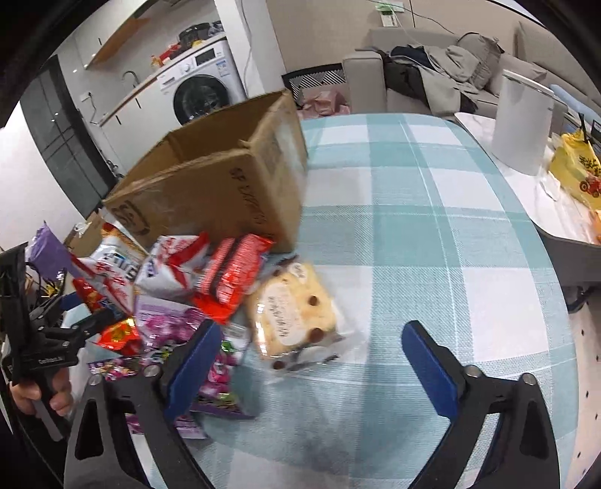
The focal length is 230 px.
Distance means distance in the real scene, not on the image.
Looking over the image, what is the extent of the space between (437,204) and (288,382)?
194mm

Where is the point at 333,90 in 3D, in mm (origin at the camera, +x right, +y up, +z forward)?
(169, 1302, 1411)

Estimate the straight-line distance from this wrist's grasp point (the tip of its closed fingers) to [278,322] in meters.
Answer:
0.022

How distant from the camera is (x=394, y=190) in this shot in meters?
0.212

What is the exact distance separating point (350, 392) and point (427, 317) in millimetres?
68

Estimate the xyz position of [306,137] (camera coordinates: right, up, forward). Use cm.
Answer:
(-0.8, 19.5, 33.0)

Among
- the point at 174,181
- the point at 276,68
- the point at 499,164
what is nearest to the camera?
the point at 174,181

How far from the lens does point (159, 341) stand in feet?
0.345

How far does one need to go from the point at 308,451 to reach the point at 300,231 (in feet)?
0.556

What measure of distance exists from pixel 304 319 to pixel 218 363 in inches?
2.28

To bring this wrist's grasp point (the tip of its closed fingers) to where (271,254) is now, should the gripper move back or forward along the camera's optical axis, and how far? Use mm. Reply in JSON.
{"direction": "forward", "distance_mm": 62}

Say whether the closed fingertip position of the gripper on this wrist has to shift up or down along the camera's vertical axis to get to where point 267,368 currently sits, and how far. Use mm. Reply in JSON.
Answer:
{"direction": "down", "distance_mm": 33}

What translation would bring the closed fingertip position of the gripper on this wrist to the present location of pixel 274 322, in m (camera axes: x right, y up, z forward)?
(-0.024, -0.001, 0.008)

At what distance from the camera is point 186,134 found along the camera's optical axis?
0.238 m

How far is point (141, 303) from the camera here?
0.116 meters

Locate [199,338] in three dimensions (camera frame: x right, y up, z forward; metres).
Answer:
(-0.046, -0.032, 0.084)

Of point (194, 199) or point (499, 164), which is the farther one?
point (499, 164)

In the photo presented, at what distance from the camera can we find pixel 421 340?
0.085m

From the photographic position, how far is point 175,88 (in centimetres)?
102.8

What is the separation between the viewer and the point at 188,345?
7.9cm

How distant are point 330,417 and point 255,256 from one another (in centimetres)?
11.6

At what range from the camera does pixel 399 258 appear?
165 mm

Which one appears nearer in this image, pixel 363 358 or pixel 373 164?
pixel 363 358

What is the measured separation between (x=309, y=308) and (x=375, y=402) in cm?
7.0

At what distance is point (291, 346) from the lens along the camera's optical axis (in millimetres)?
126

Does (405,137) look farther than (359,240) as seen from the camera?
Yes

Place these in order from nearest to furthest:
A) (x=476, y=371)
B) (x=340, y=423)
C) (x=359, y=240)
(x=476, y=371) → (x=340, y=423) → (x=359, y=240)
